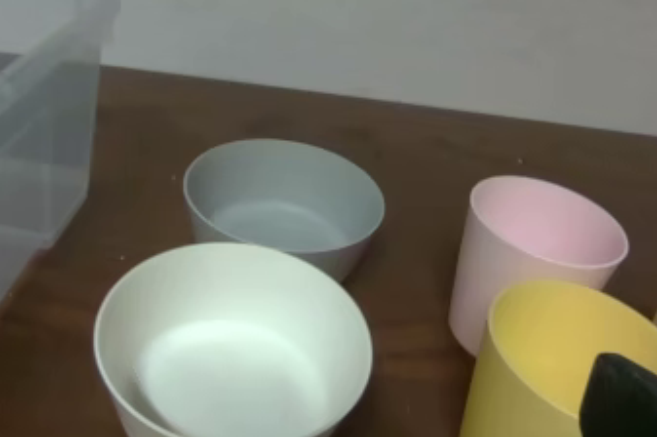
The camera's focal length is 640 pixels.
Tool tip moves 9.5 cm along its heading. Still short of the pink cup afterwards? Write 1 for yes and 0 for no.
1

Compute the distance along the gripper's forward axis from the finger tips to the white bowl at (231, 328). Give it in cm. Leave out the unit.
18.5

lateral offset of the pink cup from the gripper fingers, in cm?
right: 14.9

Does the end effector need a leftward or rightward shift to align with the white bowl at (231, 328)?
left

